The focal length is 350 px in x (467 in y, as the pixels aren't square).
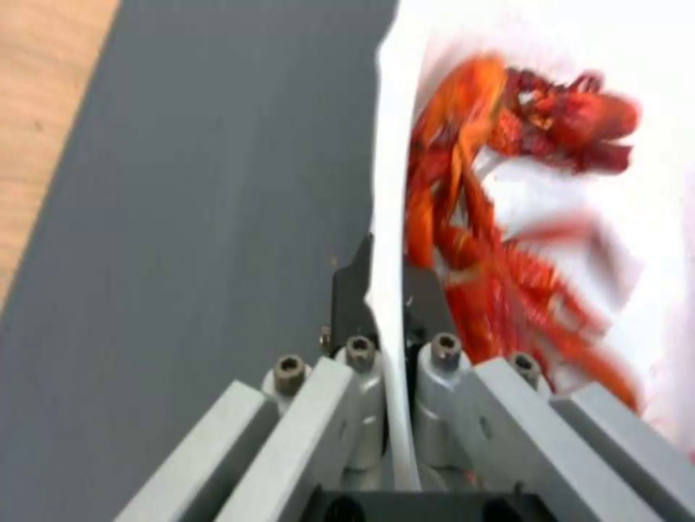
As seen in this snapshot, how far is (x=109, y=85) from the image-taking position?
0.634ft

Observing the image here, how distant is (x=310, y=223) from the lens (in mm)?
198

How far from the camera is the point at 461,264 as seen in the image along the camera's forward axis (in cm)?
17.4

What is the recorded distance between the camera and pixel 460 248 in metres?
0.177

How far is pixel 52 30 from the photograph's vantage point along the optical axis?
0.196m

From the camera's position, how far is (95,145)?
0.180 m

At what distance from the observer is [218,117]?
8.05 inches

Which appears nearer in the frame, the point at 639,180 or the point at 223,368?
the point at 223,368

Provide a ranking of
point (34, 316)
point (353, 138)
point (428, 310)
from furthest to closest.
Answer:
point (353, 138) > point (34, 316) > point (428, 310)

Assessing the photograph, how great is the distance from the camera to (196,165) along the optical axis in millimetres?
191

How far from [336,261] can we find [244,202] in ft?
0.181

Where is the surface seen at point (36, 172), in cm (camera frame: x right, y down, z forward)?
(-15.0, -3.2, 16.9)

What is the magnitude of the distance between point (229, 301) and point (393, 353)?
100 mm

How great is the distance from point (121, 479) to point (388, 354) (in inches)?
4.58

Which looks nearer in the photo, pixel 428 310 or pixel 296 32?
pixel 428 310

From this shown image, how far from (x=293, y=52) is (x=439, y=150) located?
0.119 meters

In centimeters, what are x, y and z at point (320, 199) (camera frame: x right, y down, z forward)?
(-1.5, -2.7, 20.4)

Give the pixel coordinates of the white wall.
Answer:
(388,218)
